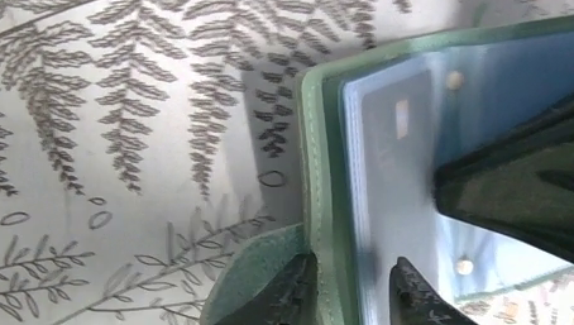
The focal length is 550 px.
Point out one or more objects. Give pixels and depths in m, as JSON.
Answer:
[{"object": "open card holder", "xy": [326, 206], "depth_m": 0.152}]

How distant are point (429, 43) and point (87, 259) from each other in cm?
11.6

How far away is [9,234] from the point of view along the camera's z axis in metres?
0.119

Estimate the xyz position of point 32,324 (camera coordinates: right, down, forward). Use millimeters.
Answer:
(-55, 36, 124)

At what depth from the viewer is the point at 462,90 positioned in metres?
0.179

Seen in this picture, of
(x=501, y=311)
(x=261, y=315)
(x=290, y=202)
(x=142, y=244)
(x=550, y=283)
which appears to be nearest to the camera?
(x=261, y=315)

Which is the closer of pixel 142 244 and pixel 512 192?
pixel 142 244

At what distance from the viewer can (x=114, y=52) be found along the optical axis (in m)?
0.125

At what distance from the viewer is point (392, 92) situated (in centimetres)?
15.8

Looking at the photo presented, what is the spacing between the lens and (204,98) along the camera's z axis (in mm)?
138

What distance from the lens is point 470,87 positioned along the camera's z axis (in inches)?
7.05

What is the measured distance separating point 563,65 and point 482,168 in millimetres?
56

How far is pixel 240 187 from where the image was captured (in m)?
0.148

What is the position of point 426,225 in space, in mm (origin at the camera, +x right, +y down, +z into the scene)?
(48, 21, 180)

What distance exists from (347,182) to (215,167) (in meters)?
0.037

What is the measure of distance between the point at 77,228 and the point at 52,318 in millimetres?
21

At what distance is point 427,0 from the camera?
0.175m

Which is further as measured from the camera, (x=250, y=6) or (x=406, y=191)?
(x=406, y=191)
